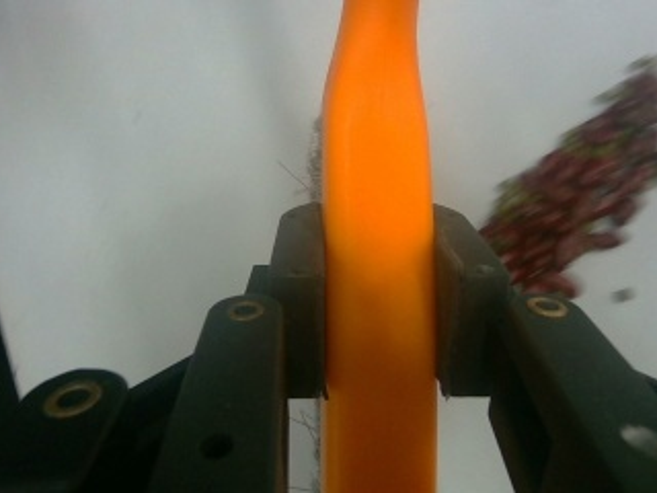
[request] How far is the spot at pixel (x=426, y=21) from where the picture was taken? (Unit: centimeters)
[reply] It's 21.3 cm away.
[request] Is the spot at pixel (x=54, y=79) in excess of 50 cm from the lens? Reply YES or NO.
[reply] NO
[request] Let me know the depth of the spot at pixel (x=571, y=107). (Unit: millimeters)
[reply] The camera is 197 mm from the spot at pixel (x=571, y=107).
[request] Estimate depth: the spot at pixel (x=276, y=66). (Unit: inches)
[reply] Around 8.5 in.
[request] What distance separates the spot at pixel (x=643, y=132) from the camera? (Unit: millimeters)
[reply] I'd say 192 mm.
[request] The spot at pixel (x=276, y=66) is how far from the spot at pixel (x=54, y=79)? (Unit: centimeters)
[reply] I get 11.3 cm.
